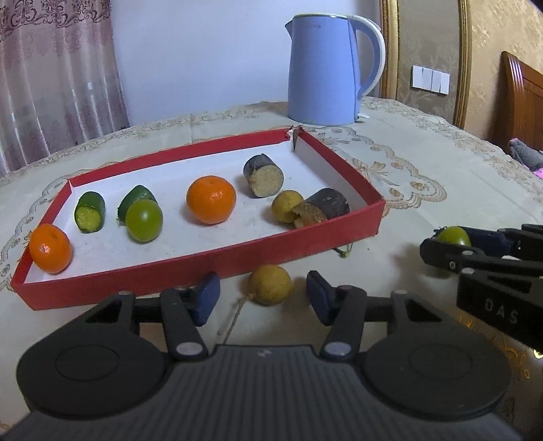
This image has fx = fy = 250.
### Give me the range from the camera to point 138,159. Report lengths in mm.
Approximately 281 millimeters.

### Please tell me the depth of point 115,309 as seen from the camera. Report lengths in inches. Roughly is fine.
It's about 3 inches away.

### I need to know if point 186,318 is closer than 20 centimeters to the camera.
yes

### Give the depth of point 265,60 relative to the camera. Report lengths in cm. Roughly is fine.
93 centimeters, roughly.

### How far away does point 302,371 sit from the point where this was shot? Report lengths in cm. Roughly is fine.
5 centimeters from the camera.

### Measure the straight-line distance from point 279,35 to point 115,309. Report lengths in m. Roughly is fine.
Roughly 1.10 meters.

